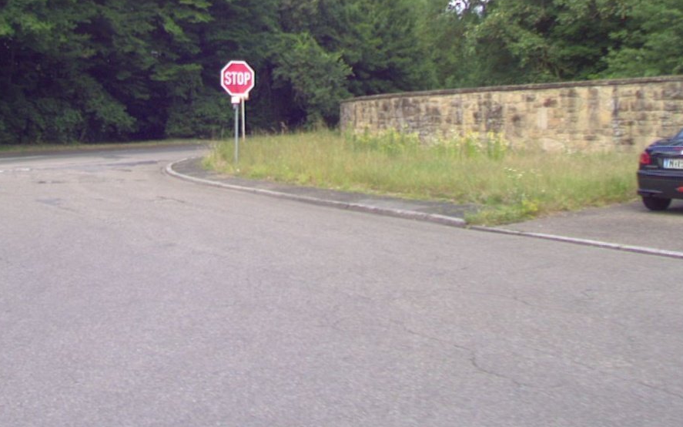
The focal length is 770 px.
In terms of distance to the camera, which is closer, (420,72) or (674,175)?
(674,175)

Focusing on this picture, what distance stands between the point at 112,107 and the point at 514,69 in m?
19.9

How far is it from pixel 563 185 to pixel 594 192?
46cm

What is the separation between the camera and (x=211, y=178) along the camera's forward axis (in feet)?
61.7

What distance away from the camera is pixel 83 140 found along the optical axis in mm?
38246

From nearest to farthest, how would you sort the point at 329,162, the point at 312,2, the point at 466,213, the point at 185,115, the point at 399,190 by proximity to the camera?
the point at 466,213 → the point at 399,190 → the point at 329,162 → the point at 185,115 → the point at 312,2

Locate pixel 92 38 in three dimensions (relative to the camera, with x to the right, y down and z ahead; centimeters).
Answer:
(-1201, -816, 3530)

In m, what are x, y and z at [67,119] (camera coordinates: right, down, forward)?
(-12.94, -4.21, 34.71)

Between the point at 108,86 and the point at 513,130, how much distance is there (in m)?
23.9

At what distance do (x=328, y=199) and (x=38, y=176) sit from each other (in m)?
9.61

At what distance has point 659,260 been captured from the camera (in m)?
8.93

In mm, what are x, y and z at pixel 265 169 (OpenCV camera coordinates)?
(-1821, -1008, 18402)

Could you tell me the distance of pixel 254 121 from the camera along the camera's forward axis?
193 feet

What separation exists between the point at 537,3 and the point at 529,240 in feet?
108

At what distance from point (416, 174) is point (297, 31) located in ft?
144

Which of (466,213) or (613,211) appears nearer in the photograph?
(466,213)

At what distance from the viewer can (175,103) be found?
43486 millimetres

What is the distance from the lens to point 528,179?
1376 cm

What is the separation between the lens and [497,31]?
37670 millimetres

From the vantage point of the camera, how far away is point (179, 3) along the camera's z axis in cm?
4127

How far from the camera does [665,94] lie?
20.0 meters

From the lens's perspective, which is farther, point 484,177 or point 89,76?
point 89,76

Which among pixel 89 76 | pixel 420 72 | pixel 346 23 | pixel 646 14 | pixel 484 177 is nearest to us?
pixel 484 177
